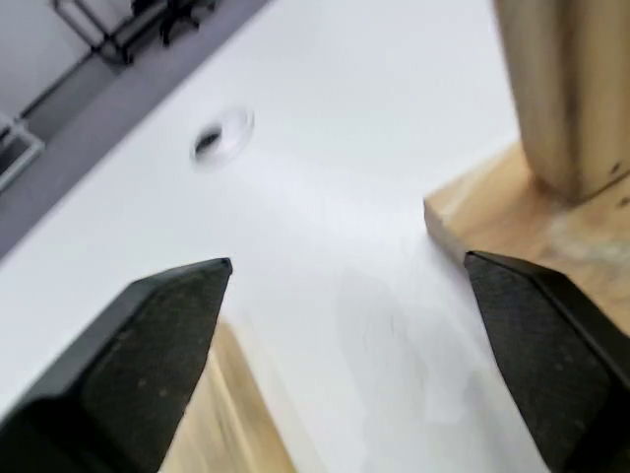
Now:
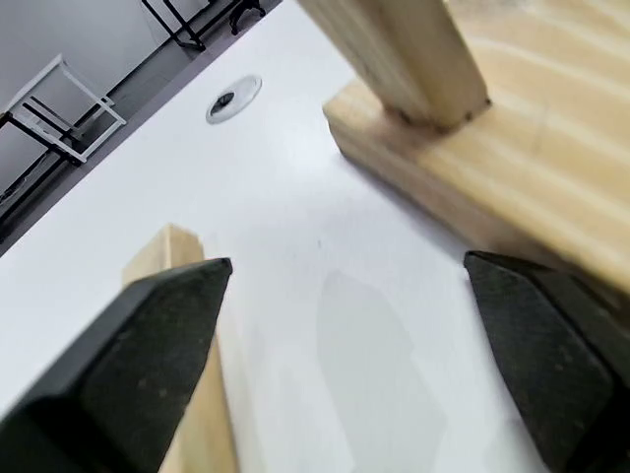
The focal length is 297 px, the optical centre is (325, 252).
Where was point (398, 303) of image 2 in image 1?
hidden
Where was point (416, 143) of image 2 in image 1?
moved
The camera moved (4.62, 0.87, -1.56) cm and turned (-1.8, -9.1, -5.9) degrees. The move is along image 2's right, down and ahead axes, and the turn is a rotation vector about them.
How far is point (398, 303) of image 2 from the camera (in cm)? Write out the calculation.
Match in image 1: hidden, so can't triangulate
Depth ≈ 11.2 cm
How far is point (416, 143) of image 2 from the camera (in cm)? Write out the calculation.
Match in image 1: it moved, so can't triangulate
Depth ≈ 10.8 cm
